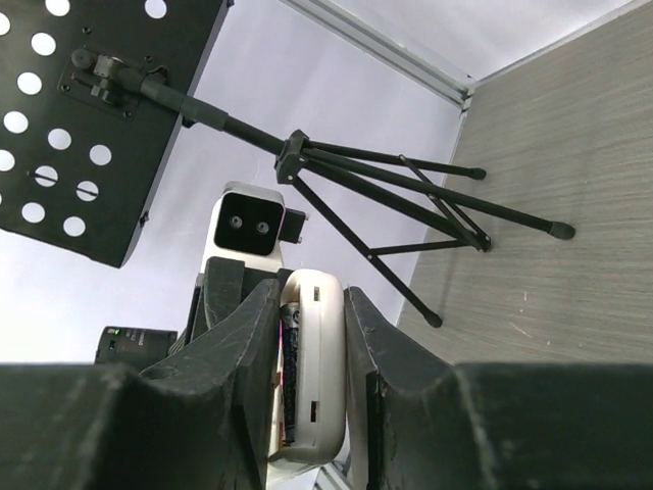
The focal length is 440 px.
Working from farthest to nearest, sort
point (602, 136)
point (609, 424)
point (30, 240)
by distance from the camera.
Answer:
1. point (30, 240)
2. point (602, 136)
3. point (609, 424)

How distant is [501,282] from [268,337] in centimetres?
50.6

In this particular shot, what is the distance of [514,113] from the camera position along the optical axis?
669mm

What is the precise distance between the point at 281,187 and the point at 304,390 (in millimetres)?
655

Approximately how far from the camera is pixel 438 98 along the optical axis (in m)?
0.873

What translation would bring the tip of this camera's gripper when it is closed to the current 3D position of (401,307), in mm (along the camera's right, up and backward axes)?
(133, -90, -605)

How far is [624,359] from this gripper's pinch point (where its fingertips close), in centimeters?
36.9

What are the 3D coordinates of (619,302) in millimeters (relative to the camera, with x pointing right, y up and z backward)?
(274, -54, -412)

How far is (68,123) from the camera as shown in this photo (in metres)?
0.468

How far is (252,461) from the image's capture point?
9.0 cm

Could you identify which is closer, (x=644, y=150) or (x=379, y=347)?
(x=379, y=347)

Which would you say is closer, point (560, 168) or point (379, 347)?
point (379, 347)

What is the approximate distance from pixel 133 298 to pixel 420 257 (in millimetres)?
465

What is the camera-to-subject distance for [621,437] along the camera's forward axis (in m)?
0.031

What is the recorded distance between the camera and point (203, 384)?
0.221 feet

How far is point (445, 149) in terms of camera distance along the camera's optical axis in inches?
32.56

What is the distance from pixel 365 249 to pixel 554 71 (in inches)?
14.68

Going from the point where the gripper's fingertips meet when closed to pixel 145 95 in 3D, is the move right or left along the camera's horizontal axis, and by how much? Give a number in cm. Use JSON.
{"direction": "left", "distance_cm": 19.6}

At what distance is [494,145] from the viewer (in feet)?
2.253

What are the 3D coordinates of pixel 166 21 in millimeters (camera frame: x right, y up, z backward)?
(-176, 246, -481)

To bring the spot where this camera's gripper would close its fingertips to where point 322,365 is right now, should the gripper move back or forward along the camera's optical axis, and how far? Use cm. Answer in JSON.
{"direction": "back", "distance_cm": 3.2}

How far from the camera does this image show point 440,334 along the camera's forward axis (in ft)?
2.063

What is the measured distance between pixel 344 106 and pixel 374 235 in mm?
240

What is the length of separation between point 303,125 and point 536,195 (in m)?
0.398

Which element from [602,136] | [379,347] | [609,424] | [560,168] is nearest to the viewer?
[609,424]

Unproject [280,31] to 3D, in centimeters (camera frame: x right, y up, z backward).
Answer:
(-8.0, 36.9, -75.7)

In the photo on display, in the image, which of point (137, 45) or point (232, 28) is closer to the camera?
point (137, 45)
